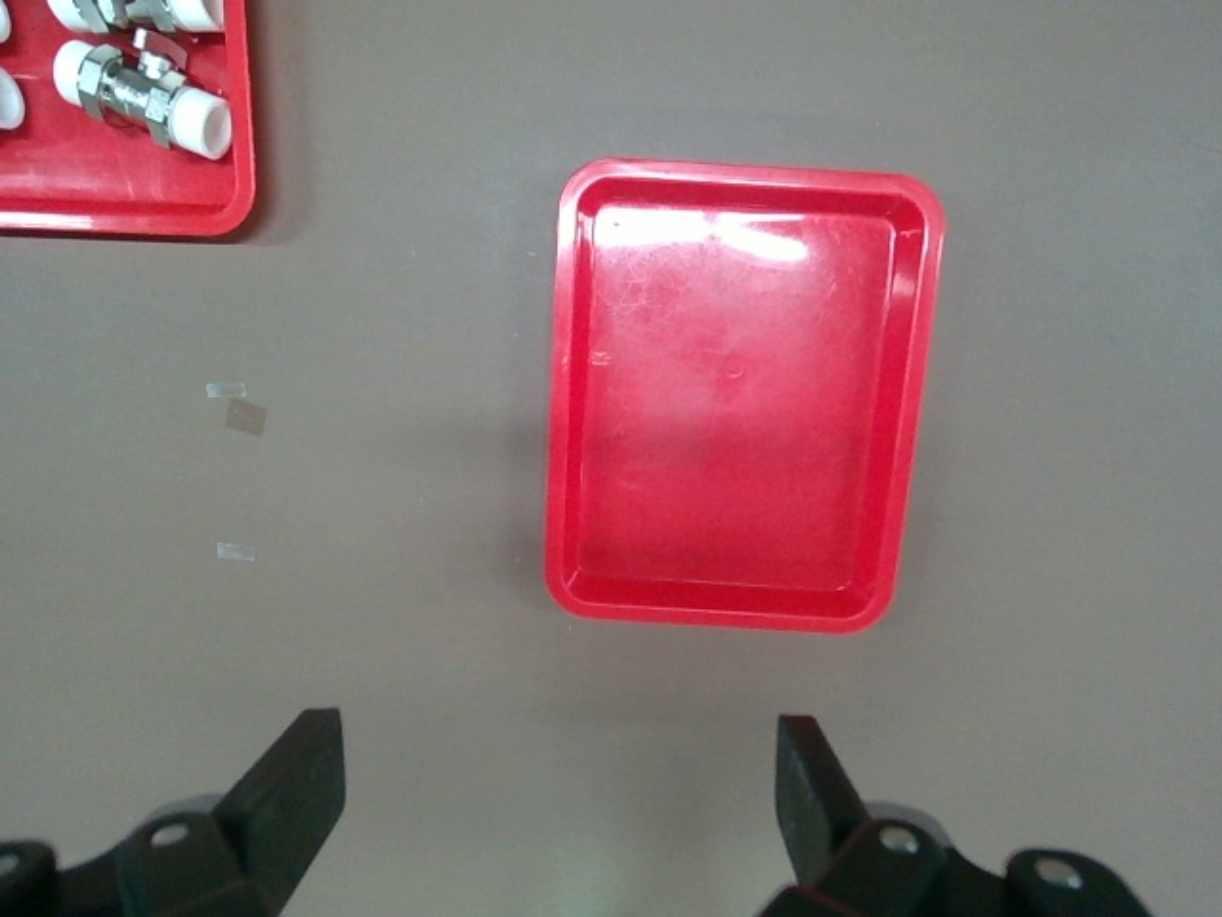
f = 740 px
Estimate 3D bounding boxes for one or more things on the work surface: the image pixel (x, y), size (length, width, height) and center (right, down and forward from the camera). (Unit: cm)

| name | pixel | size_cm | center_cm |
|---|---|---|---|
| red plastic tray | [739, 352] | [32.6, 26.0, 3.1] | [8.9, -3.8, 54.2] |

